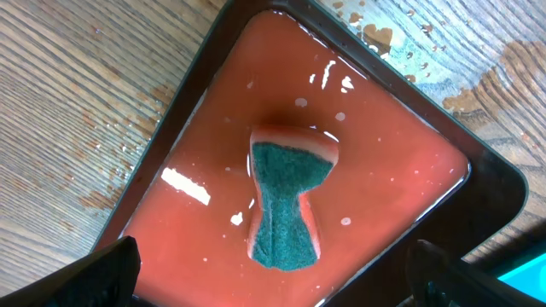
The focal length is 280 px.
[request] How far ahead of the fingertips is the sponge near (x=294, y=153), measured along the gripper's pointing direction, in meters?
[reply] 0.07 meters
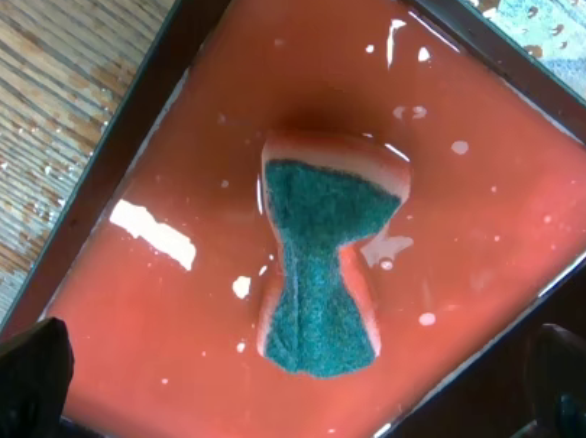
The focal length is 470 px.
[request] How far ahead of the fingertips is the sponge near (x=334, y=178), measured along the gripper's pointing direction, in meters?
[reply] 0.07 meters
